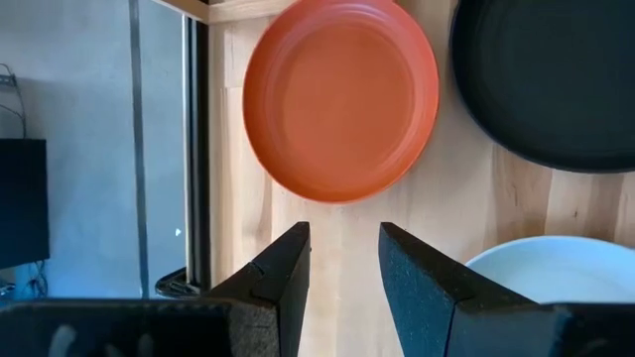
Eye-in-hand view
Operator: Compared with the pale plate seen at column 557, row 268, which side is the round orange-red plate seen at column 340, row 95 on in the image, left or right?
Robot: left
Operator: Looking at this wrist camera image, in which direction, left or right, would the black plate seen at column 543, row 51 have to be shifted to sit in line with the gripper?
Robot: left
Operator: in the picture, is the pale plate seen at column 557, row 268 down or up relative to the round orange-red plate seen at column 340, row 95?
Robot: down
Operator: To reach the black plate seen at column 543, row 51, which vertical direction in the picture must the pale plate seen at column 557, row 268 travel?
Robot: up
